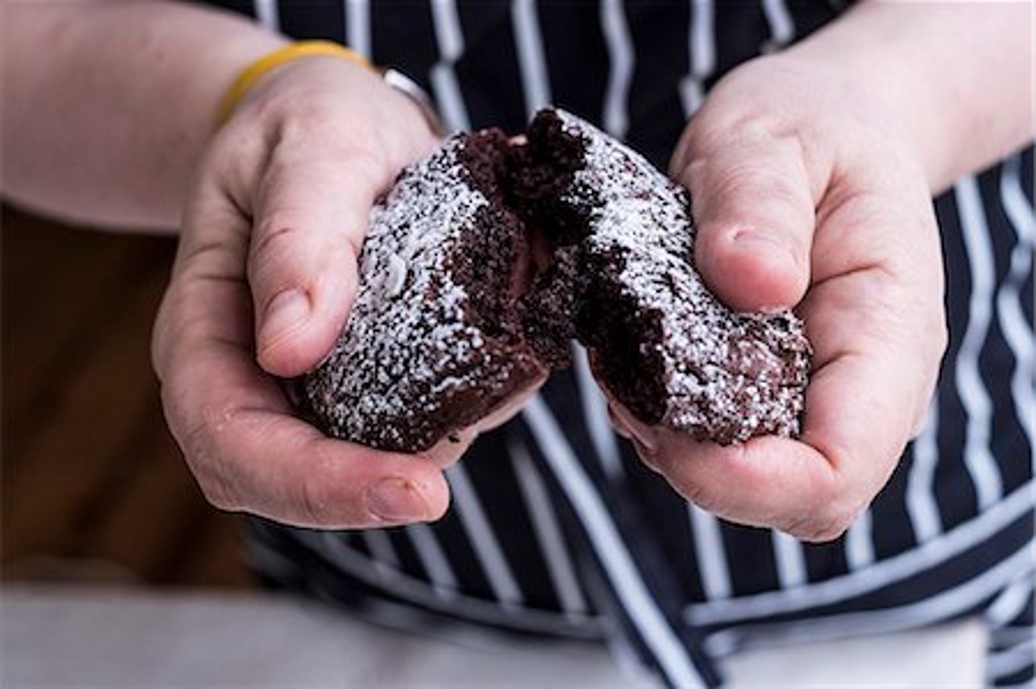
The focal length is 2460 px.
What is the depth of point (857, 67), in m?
0.58
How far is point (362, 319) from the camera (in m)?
0.52
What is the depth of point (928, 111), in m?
0.60
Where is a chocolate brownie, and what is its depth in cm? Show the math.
Position in the image: (546, 289)
Endpoints: (362, 284), (800, 321)
Span in pixels = sqrt((800 - 362)**2 + (321 - 284)**2) = 440 px
Physical span ~ 9.3 cm
Distance = focal length * physical span / span in pixels = 2460 * 9.3 / 440 = 52.0 cm
